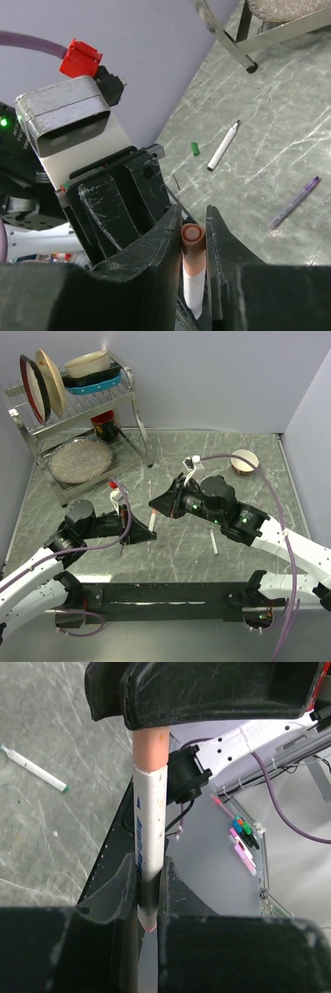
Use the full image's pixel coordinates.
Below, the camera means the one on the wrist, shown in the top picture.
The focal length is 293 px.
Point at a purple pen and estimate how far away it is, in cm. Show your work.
Location: (294, 201)
Endpoints: (270, 228), (319, 177)
Size in the image = √((319 − 270)² + (228 − 177)²) = 71 px
Physical size ≈ 10.5 cm
Distance from the camera = focal length × physical size / size in the image = 293 × 10.5 / 71 = 43.3 cm
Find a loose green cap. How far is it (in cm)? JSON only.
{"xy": [195, 148], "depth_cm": 62.0}
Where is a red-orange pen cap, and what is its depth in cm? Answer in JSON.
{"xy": [192, 248], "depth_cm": 12.8}
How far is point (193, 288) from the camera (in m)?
0.166
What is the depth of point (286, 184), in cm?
45.5
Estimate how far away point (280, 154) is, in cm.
47.7
